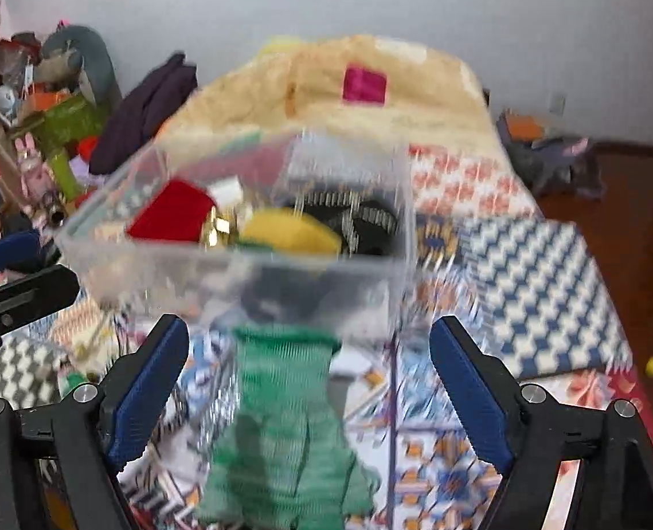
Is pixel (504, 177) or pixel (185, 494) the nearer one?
pixel (185, 494)
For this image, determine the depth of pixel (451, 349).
approximately 3.8 in
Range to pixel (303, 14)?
approximately 46.5 in
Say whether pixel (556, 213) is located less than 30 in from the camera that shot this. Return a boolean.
false
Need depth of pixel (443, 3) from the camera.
approximately 42.4 in
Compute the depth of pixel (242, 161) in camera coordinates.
approximately 13.8 in
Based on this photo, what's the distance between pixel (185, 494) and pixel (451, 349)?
approximately 6.5 in
